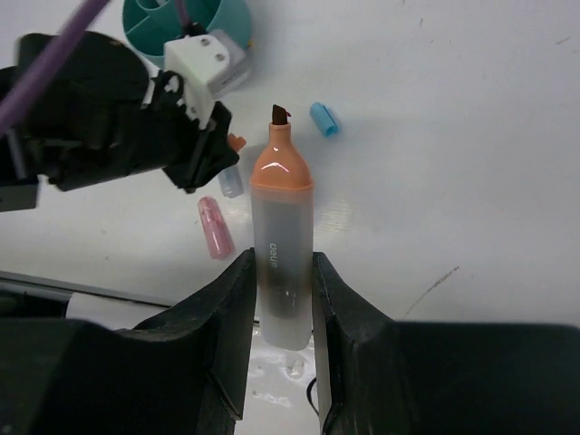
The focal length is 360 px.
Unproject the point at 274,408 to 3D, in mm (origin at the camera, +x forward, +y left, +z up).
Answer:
(414, 28, -227)

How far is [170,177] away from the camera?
365 mm

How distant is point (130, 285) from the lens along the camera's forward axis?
50.7 cm

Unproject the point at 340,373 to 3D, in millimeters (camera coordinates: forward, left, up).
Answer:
(50, -6, -23)

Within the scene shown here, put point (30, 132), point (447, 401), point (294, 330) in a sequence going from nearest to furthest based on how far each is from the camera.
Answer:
point (447, 401) → point (294, 330) → point (30, 132)

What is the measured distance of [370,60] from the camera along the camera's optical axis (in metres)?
0.433

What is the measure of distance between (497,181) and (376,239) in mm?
141

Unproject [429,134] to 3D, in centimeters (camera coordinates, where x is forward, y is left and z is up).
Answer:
(40.1, -14.8, 9.1)

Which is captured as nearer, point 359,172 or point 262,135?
point 359,172

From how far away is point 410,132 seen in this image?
408 mm

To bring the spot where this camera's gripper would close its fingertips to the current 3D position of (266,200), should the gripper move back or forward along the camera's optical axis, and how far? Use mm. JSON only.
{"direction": "back", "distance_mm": 26}

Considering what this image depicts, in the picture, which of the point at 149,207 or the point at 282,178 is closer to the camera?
the point at 282,178

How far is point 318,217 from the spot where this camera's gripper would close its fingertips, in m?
0.283

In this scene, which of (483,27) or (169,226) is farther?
(169,226)

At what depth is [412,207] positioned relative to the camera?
1.305 feet

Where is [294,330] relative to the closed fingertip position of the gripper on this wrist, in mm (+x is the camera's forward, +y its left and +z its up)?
(4, -4, -31)

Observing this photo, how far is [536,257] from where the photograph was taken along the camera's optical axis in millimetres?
355

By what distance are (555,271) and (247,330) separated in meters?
0.357

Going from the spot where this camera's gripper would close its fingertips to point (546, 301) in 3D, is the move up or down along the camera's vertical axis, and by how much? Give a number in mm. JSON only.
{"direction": "down", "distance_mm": 66}

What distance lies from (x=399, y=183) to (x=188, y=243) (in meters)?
0.287

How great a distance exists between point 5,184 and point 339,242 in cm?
31.0

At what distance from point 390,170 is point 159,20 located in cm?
32.6

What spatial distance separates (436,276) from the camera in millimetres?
382

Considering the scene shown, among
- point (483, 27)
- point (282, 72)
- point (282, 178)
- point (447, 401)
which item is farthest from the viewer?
point (282, 72)

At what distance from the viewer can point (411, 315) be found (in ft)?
1.262

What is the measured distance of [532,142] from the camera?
1.205ft
